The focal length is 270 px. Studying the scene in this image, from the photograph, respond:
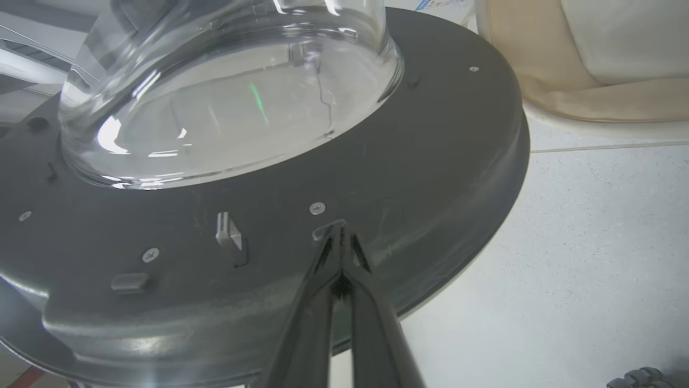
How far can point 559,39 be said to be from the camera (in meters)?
0.303

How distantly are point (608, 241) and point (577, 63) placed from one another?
0.287m

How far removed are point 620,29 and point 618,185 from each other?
228 mm

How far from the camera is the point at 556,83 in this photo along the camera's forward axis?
315 millimetres

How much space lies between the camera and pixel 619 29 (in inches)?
10.18

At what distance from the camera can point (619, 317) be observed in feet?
1.290

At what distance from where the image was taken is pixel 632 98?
249 millimetres

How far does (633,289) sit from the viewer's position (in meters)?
0.369

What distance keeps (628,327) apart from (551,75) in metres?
0.399

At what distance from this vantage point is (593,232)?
426 mm

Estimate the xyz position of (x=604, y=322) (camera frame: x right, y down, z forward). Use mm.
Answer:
(444, 215, 423)

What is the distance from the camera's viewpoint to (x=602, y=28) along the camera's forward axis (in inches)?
10.58

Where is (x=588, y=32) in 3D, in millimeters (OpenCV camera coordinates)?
(277, -181, 279)
